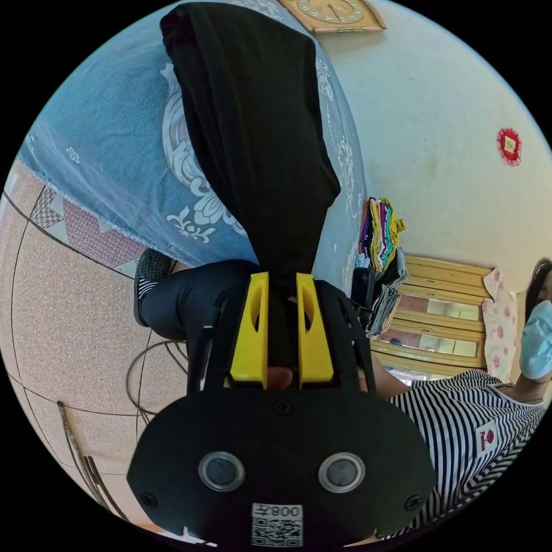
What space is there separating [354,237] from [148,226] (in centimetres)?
77.4

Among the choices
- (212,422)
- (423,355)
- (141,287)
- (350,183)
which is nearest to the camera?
(212,422)

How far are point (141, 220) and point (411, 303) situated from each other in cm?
192.7

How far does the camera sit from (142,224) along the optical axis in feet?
0.585

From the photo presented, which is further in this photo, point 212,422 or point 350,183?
point 350,183

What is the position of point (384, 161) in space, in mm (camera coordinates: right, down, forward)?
(659, -719, 761)

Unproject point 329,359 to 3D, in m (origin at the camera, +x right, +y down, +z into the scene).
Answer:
(0.023, 0.037, 0.066)

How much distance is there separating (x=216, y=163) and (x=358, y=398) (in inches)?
6.90

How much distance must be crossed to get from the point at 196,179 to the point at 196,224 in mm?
47

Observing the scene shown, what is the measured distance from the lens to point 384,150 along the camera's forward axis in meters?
0.691

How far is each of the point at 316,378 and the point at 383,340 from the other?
175.3cm

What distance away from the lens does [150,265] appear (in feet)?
1.570

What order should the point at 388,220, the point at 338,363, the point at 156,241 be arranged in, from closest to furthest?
the point at 338,363 → the point at 156,241 → the point at 388,220

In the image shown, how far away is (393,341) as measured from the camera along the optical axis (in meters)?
1.302

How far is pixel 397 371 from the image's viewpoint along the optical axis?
118.7 cm

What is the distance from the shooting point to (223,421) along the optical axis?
0.041 metres

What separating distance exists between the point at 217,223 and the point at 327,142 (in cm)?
41.2

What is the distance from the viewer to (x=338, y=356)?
6.6 centimetres

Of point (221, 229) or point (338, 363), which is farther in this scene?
point (221, 229)

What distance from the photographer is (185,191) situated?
124mm

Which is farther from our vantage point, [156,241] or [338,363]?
[156,241]

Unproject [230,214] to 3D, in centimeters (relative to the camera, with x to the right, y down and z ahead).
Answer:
(-4.6, -6.1, 15.8)

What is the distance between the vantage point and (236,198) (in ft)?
0.460
